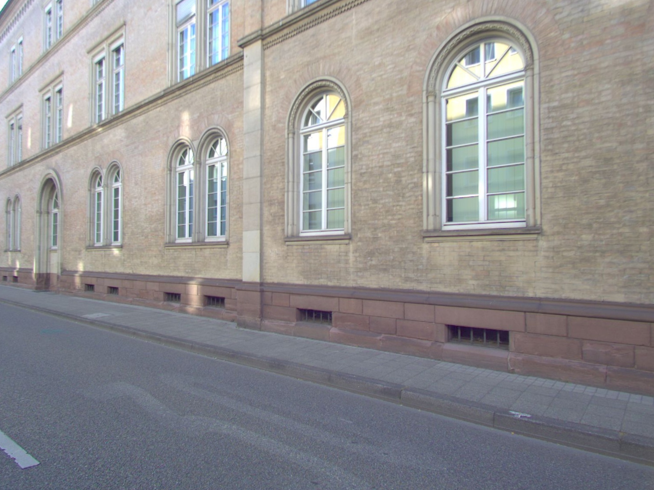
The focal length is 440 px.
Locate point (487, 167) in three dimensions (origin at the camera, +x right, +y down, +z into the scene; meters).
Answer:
(2.21, -1.05, 6.33)

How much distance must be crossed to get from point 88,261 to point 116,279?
2.53 meters

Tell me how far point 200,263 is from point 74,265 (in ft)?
26.6

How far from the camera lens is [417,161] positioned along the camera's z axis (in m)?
6.75

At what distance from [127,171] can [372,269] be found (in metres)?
9.52

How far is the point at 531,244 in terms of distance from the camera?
5.75m

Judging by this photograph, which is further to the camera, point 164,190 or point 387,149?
point 164,190

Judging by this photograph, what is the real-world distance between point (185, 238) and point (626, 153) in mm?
9439

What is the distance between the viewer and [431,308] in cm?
649

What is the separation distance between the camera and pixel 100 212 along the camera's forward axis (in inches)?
578

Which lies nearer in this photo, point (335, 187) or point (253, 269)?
point (335, 187)

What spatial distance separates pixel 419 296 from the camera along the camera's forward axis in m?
6.61

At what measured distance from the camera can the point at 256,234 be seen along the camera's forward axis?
878cm

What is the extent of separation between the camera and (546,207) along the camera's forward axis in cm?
567

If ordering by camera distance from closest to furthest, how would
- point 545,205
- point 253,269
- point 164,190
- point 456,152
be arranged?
point 545,205 → point 456,152 → point 253,269 → point 164,190

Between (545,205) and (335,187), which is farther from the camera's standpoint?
(335,187)

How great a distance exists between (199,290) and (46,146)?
13.6 metres

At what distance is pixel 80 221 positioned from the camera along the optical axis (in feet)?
50.2

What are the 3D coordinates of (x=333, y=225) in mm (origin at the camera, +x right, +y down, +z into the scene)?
(103, -367, 8576)

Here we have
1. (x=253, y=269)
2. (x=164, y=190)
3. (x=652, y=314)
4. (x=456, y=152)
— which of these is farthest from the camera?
(x=164, y=190)

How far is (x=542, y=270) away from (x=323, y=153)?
4133 mm

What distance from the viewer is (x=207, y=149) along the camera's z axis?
10860mm

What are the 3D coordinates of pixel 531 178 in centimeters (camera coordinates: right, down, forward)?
(258, -83, 584)
